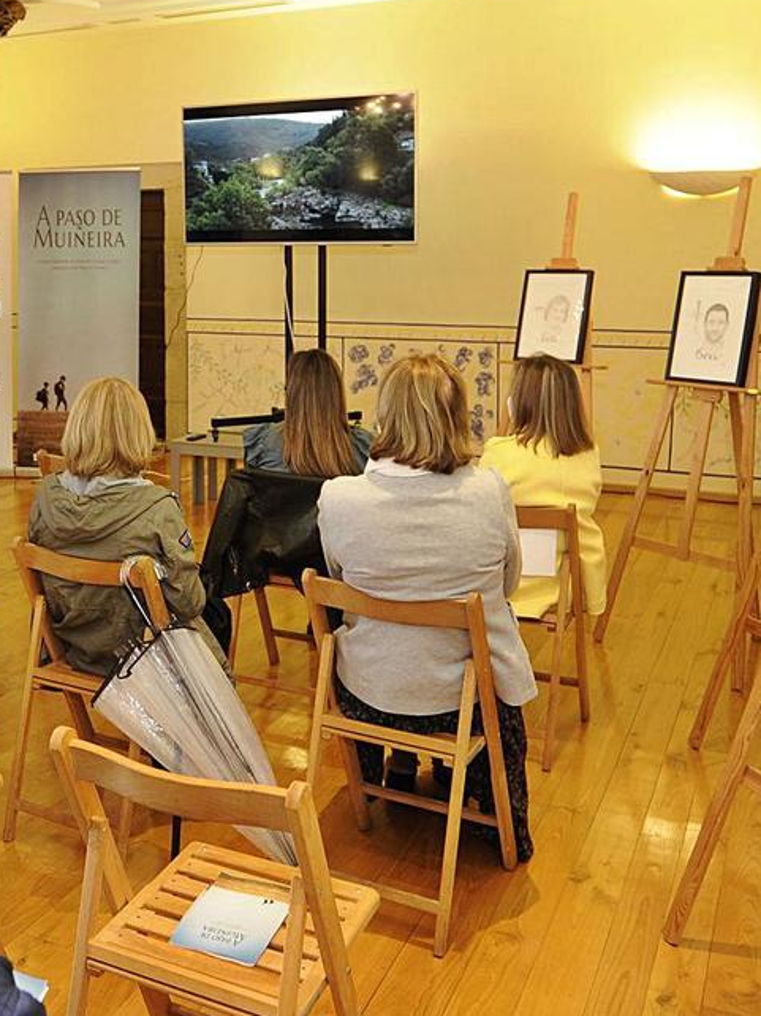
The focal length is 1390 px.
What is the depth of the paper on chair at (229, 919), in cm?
224.6
